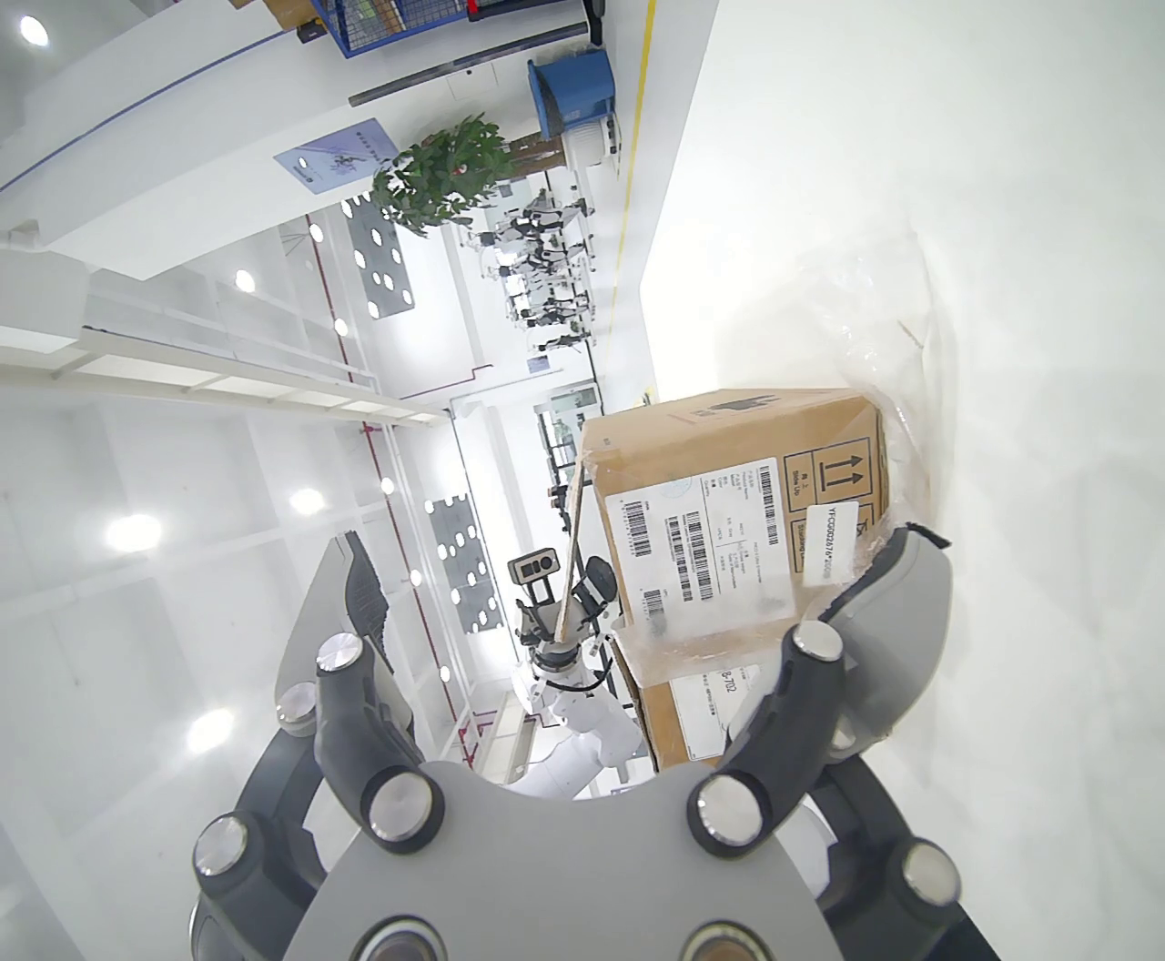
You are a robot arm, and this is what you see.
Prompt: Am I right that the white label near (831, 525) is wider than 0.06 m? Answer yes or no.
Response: No.

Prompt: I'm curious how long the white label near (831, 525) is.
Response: 0.047 m.

